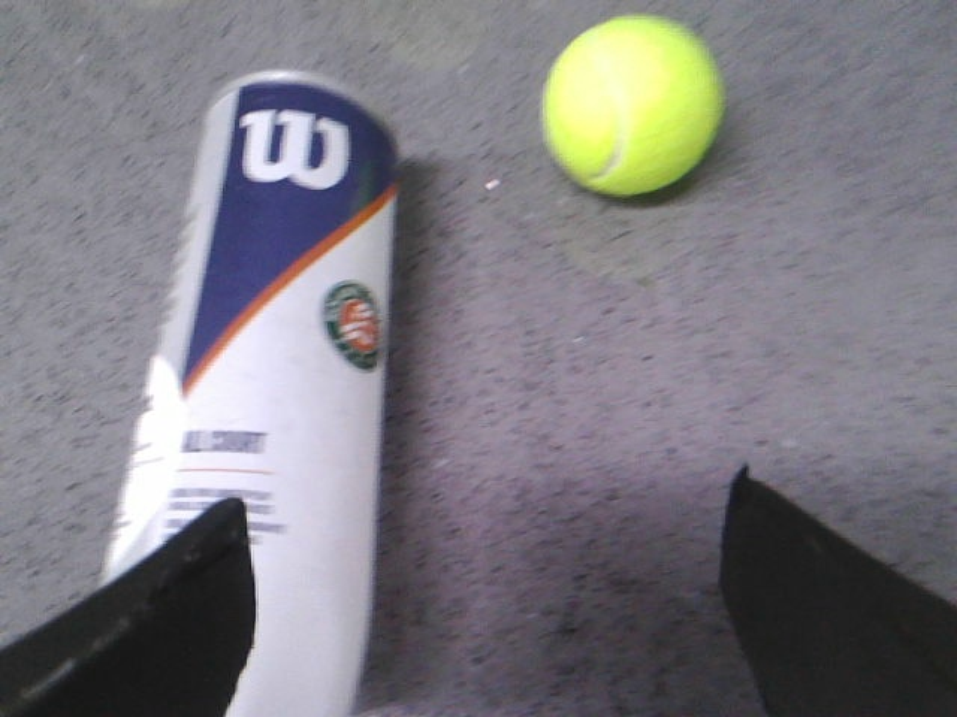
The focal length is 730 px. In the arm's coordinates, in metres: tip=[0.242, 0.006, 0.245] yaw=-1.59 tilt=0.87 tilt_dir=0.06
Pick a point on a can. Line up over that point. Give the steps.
Can: pixel (284, 374)
Going straight down, the gripper lands at: (533, 649)
Gap right in the picture ≈ -0.063 m
Gap up in the picture ≈ 0.066 m
Picture right, in the arm's axes = (cos(yaw), sin(yaw)) = (cos(-1.59), sin(-1.59)) = (-0.019, -1.000)
Picture up, in the arm's axes = (-sin(yaw), cos(yaw)) = (1.000, -0.019)
Move = gap right × picture right + gap up × picture up = -0.063 × (-0.019, -1.000) + 0.066 × (1.000, -0.019) = (0.067, 0.062) m
New position = tip + move = (0.242, 0.006) + (0.067, 0.062) = (0.309, 0.068) m
Length of the move = √(0.067² + 0.062²) = 0.091 m
Lined up before the move (within 0.02 m)? 0.091 ≥ 0.02, so no
